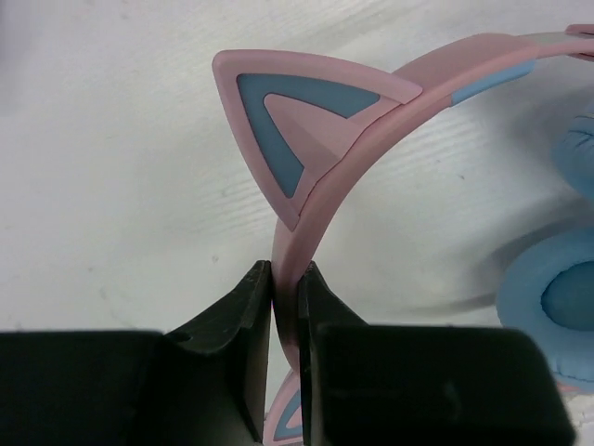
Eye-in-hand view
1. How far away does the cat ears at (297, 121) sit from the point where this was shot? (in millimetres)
98 mm
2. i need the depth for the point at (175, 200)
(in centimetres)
22.5 cm
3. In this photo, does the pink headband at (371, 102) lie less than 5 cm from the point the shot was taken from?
nope
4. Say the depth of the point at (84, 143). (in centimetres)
21.4 cm
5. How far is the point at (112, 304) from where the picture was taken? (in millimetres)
267 mm
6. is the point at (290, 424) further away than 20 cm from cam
nope
